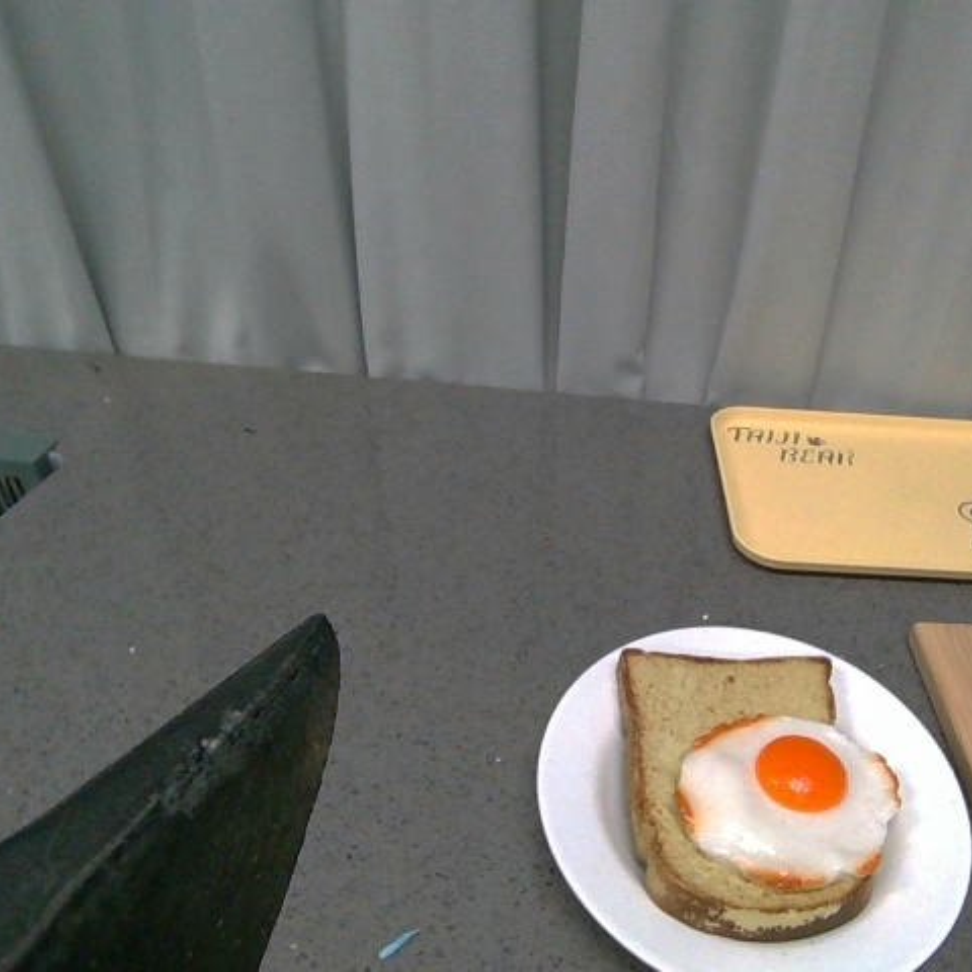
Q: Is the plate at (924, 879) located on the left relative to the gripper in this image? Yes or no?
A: No.
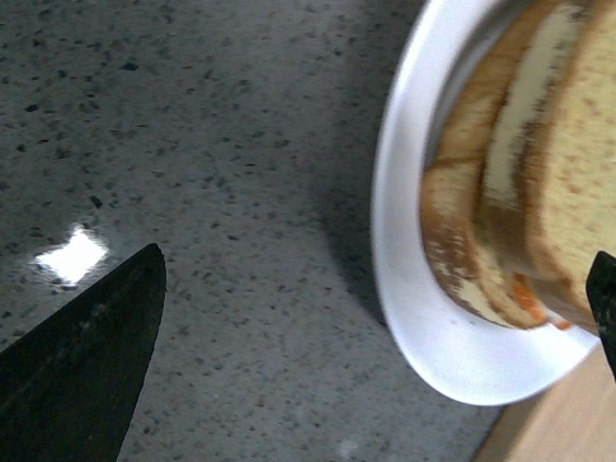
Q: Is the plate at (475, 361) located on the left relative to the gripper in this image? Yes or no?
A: No.
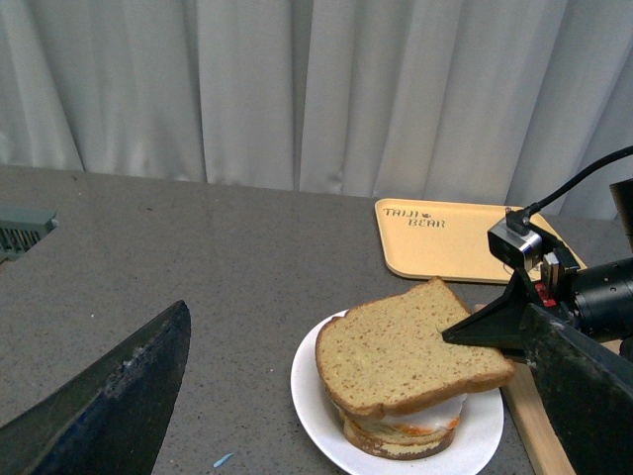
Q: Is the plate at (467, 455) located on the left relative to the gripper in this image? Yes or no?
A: No.
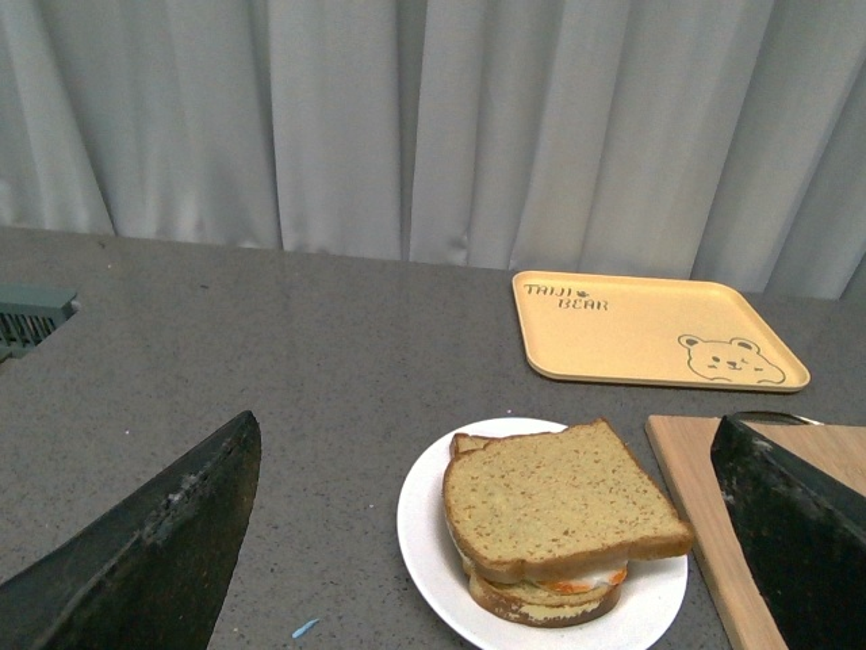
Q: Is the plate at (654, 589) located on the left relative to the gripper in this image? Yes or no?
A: No.
